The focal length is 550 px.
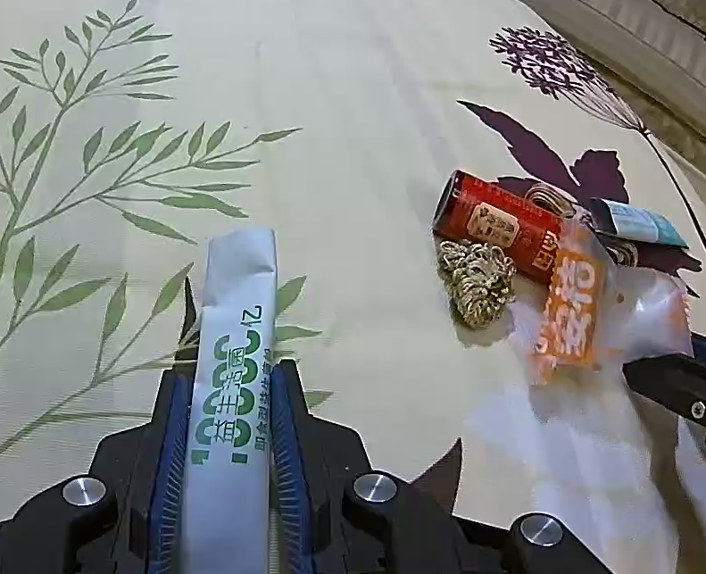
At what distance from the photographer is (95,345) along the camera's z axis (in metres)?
0.13

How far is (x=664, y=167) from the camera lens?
0.968ft

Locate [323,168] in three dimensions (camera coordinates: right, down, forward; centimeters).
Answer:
(-1.1, -4.5, 20.5)

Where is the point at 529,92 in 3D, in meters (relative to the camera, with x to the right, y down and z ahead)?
(0.109, -0.111, 0.299)

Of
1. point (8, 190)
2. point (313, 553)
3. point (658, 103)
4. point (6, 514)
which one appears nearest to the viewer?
point (313, 553)

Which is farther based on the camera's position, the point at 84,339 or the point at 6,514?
the point at 84,339

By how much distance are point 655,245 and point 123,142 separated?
243 mm

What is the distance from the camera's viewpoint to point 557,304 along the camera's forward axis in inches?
6.62

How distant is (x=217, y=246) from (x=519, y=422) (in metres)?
0.10

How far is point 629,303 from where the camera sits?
0.17m

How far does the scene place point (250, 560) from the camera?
0.343 ft

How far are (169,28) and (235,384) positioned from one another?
0.21 metres

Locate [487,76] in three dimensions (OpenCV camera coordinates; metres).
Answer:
(0.083, -0.119, 0.297)

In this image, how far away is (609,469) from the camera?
0.514ft

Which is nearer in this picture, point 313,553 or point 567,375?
point 313,553

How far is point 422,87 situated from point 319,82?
5.7 centimetres

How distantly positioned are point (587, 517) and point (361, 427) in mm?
77

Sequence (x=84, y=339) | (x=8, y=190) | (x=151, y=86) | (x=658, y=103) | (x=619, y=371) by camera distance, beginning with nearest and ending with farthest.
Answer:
1. (x=84, y=339)
2. (x=8, y=190)
3. (x=619, y=371)
4. (x=151, y=86)
5. (x=658, y=103)

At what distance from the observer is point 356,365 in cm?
15.5

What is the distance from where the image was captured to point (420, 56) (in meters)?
0.29

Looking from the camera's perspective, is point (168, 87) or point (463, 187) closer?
point (463, 187)

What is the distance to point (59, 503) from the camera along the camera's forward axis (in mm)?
67

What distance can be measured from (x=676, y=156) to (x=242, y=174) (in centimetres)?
165.1
